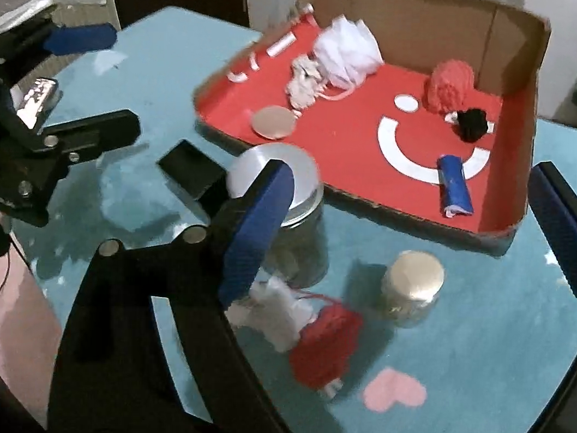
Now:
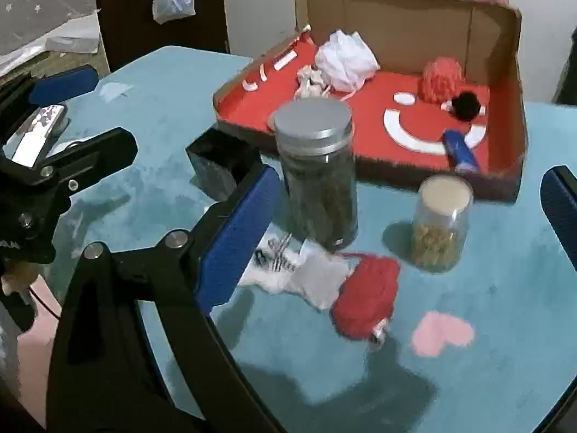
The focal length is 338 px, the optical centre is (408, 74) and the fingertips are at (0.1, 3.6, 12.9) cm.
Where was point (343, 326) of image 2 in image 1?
[298, 371]
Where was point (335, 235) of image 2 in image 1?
[302, 273]
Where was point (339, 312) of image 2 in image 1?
[294, 362]
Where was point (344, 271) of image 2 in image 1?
[307, 316]
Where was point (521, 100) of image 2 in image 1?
[533, 130]
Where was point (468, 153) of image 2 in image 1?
[463, 188]
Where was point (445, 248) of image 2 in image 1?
[412, 311]
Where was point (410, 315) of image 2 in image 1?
[366, 369]
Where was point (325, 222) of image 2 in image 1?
[291, 259]
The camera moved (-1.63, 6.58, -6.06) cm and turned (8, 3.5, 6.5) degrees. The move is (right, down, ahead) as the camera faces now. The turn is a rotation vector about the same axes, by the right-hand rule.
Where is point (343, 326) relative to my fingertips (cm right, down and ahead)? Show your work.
In image 1: (298, 371)
Lens distortion: too large to triangulate
Estimated depth ≈ 17.9 cm
Right of the camera ≈ -4.4 cm
Down from the camera ≈ 17.0 cm
Offset = (right, down, depth) - fingertips = (-4.4, 17.0, 17.9) - (0.1, 3.6, 12.9) = (-4.5, 13.4, 5.0) cm
Is that point where the fingertips would close? no
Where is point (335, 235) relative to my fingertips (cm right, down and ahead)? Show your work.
In image 1: (302, 273)
Lens distortion: too large to triangulate
Estimated depth ≈ 25.1 cm
Right of the camera ≈ -6.0 cm
Down from the camera ≈ 13.2 cm
Offset = (right, down, depth) - fingertips = (-6.0, 13.2, 25.1) - (0.1, 3.6, 12.9) = (-6.1, 9.6, 12.2) cm
Is that point where the fingertips would close? no
